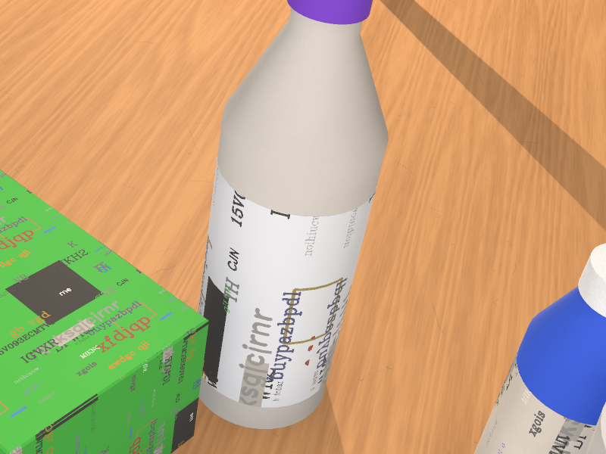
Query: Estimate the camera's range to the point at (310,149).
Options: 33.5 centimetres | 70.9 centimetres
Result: 33.5 centimetres
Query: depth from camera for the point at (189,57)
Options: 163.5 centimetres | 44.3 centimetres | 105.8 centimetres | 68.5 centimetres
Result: 68.5 centimetres
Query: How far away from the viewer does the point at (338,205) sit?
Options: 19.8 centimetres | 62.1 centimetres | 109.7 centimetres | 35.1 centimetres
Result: 35.1 centimetres
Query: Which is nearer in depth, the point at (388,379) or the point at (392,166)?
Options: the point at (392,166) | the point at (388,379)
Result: the point at (388,379)
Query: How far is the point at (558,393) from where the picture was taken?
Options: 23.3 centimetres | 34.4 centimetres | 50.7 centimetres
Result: 34.4 centimetres
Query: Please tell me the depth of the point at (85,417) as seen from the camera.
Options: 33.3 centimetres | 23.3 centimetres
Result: 33.3 centimetres
